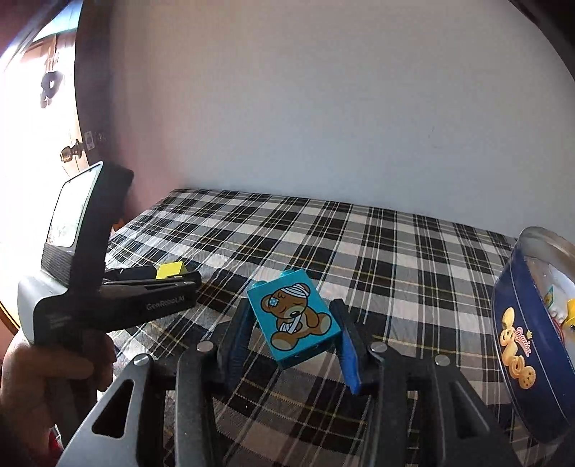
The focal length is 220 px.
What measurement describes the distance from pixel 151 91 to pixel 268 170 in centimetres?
36.9

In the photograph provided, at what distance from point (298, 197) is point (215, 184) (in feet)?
0.612

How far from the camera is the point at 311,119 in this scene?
0.938ft

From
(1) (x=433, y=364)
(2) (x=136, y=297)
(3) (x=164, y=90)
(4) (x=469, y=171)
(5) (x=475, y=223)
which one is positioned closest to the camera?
(1) (x=433, y=364)

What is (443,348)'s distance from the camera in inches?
5.21

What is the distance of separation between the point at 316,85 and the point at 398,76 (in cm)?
11.8

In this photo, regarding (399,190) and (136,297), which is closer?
(136,297)

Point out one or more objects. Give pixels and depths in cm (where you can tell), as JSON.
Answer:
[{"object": "turquoise toy brick", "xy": [292, 328], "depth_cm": 8.9}, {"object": "round dark blue biscuit tin", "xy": [528, 344]}]

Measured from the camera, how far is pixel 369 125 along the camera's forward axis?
0.260 metres

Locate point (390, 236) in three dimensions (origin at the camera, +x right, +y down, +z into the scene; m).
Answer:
(0.128, -0.013, 0.259)

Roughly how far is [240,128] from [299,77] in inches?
5.39

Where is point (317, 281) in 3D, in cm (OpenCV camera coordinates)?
(2.7, 3.3, 21.0)

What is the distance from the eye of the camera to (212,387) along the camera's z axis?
0.063m

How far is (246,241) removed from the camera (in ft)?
0.894

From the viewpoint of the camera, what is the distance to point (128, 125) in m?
0.425

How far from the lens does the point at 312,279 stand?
0.700 ft

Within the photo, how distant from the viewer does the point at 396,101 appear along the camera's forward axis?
0.730 feet

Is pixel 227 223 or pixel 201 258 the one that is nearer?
pixel 201 258
